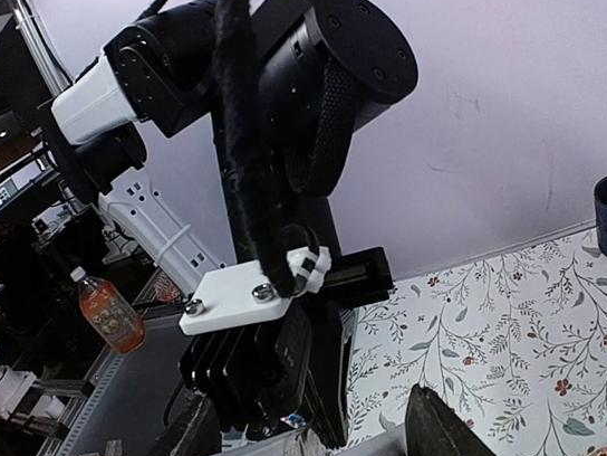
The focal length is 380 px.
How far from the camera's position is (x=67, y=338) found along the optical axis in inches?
106.05

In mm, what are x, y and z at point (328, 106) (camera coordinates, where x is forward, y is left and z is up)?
(142, -10, 47)

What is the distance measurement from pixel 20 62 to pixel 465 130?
77.6 centimetres

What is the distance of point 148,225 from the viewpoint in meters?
0.387

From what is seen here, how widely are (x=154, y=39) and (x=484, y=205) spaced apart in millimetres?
510

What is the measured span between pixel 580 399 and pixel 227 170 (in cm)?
37.5

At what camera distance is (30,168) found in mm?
3229

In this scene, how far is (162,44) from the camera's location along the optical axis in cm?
17.0

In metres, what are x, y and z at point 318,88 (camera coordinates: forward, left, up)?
(0.140, -0.006, 0.053)

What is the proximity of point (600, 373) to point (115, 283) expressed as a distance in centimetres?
133.6

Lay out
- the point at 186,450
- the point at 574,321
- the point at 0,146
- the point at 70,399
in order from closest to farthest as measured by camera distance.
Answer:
the point at 186,450 → the point at 574,321 → the point at 70,399 → the point at 0,146

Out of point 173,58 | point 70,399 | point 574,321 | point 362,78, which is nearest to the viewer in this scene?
point 362,78

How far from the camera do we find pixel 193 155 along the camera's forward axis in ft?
1.920

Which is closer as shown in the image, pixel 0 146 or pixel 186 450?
pixel 186 450

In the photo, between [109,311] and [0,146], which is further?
[0,146]

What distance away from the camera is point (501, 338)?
38.8cm

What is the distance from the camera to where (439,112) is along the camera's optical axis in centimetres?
47.8

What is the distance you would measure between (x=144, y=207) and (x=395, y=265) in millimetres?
411

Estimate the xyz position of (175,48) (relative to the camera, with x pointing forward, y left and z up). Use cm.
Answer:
(17.5, 6.7, 9.2)

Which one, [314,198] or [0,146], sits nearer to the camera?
[314,198]

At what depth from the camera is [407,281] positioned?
55.1cm

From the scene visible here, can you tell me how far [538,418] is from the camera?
0.941 ft

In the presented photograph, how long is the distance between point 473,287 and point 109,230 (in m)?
1.146
